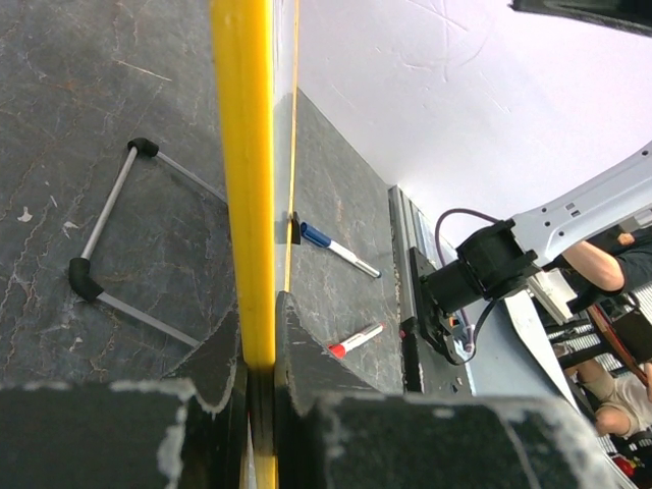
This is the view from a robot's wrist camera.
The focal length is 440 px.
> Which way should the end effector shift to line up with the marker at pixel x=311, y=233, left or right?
Right, I think.
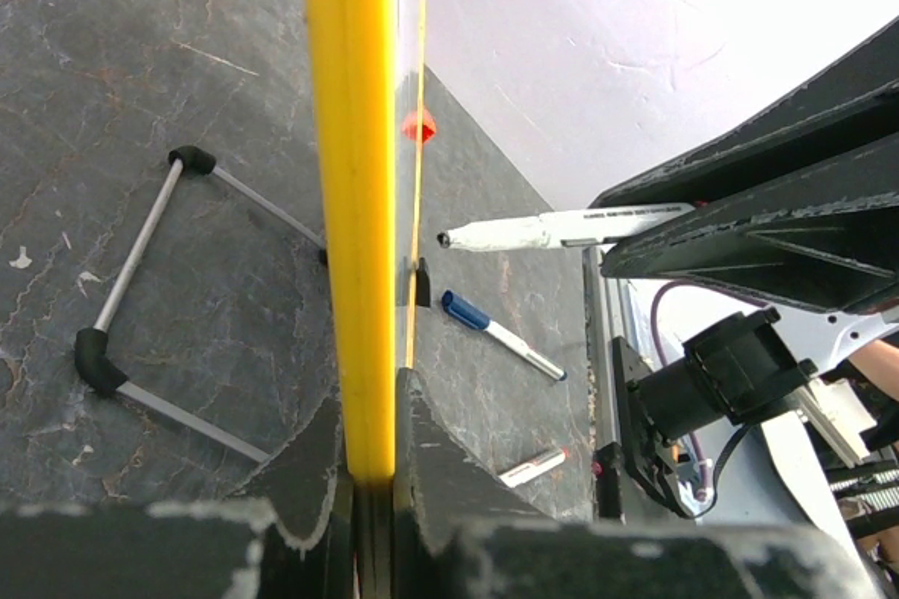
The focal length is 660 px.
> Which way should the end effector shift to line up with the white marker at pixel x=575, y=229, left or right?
Right, I think.
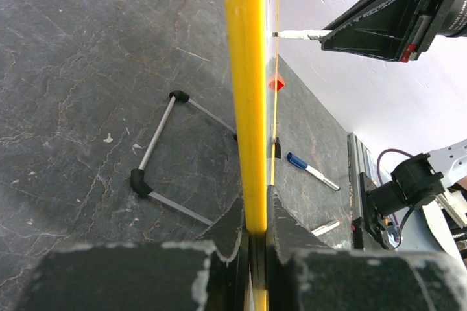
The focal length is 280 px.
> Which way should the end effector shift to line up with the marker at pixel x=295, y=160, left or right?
Right, I think.
